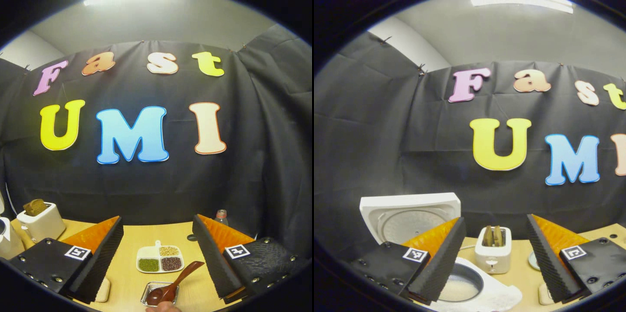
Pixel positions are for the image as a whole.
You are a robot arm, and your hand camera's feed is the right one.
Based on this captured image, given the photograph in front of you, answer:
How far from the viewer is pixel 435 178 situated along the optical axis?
2.749 feet

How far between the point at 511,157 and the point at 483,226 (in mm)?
499

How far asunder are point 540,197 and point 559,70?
1019 mm

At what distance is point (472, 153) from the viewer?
0.787 meters

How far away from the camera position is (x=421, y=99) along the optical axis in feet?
3.171

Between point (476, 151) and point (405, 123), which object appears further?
point (405, 123)

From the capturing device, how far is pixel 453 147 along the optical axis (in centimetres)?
82.2

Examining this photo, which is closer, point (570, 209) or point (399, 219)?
point (399, 219)

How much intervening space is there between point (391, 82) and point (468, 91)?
0.602 metres

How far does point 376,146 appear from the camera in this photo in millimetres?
731

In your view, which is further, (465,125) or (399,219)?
(465,125)

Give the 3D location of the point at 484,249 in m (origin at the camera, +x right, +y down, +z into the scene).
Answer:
(0.035, 0.378, 0.385)

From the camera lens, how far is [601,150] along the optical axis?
1.754 ft

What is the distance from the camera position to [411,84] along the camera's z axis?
0.957m

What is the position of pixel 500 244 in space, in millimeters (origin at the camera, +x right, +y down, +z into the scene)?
(99, 383, 416)

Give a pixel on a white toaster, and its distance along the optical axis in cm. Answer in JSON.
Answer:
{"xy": [494, 253], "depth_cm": 35.9}

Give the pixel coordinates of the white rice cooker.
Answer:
(492, 299)

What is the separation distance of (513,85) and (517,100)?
143mm

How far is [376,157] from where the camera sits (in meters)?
0.731
